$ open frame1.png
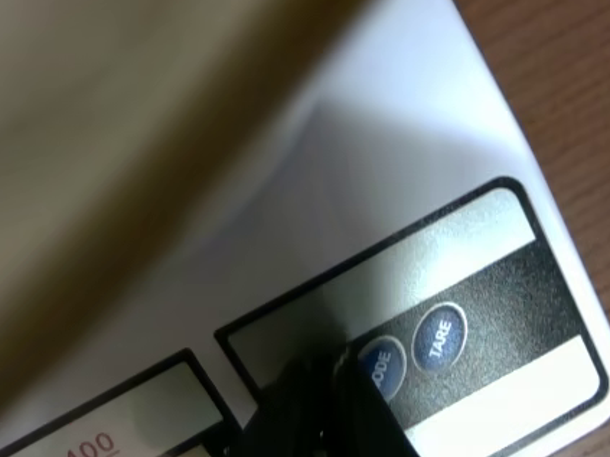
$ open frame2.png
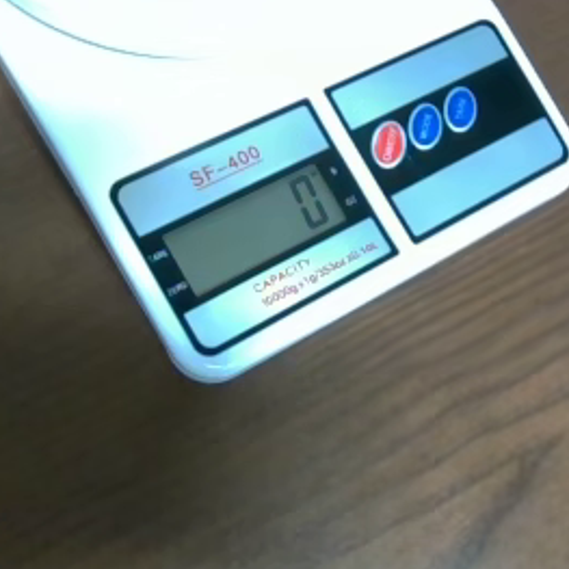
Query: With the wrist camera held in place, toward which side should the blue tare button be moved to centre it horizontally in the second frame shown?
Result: left
